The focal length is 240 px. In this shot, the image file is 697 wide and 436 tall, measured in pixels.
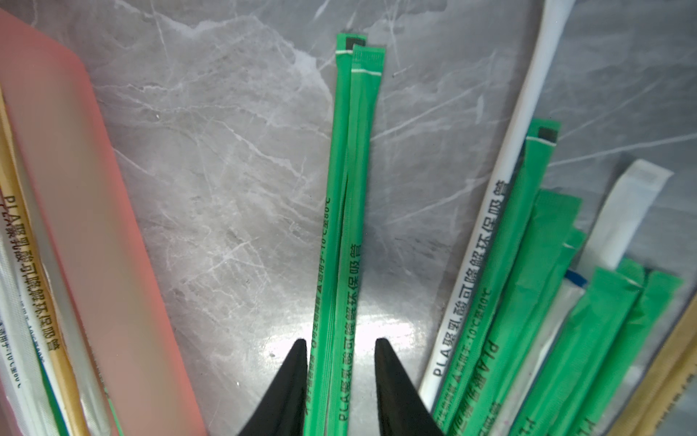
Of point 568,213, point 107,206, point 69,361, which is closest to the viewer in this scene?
point 568,213

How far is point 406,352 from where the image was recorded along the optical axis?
12.5 centimetres

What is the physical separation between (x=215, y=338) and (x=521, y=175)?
0.179 m

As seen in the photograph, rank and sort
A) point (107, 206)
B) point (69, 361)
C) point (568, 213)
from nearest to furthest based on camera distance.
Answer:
point (568, 213), point (107, 206), point (69, 361)

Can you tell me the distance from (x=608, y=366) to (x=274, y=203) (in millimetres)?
167

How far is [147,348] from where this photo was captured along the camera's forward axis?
0.131m

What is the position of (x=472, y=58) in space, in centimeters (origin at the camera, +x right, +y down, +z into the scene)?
(5.7, -6.3, 10.6)

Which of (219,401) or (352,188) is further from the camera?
(219,401)

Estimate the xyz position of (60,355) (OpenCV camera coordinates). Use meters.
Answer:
(-0.174, 0.082, 0.151)

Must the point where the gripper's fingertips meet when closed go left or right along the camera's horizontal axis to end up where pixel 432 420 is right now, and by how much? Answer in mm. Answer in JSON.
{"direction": "right", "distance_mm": 21}

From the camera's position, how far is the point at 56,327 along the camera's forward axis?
0.493ft

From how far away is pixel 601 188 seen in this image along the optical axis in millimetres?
103

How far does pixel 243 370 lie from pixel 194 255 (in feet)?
0.227

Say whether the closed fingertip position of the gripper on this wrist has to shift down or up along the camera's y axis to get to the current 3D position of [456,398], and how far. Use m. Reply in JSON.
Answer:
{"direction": "down", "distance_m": 0.035}

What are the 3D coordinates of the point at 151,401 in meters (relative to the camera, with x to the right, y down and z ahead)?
(-0.098, 0.090, 0.125)

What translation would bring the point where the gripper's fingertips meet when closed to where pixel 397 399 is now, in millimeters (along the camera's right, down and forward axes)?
(14, -4, -30)

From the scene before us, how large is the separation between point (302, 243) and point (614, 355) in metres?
0.147

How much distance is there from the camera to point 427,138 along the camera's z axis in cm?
11.2

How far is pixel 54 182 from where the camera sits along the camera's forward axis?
0.365ft

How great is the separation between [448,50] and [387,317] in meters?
0.120

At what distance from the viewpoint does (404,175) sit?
0.116m

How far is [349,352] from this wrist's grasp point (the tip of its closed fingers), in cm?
3.5

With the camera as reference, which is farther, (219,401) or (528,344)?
(219,401)

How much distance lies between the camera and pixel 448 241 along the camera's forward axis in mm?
116

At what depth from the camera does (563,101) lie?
0.333 feet

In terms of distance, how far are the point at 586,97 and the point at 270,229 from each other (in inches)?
5.96

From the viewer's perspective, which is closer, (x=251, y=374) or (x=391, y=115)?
(x=391, y=115)
